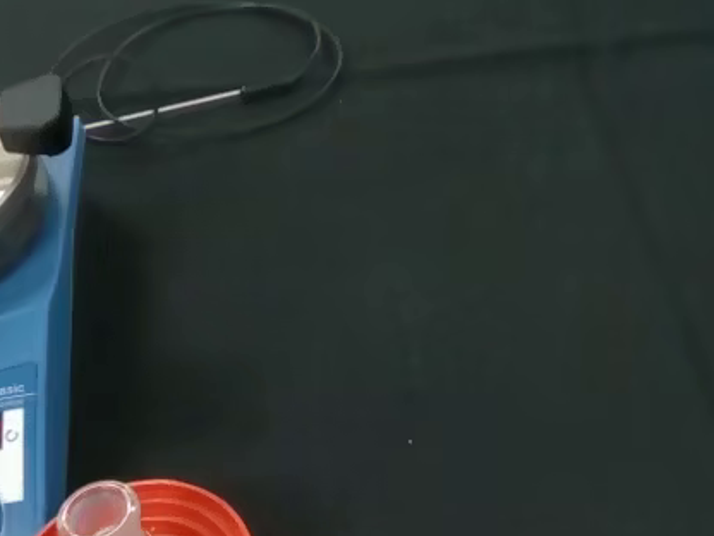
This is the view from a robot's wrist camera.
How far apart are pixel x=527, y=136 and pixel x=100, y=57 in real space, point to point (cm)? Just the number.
29.3

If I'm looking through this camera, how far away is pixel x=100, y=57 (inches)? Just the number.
27.8

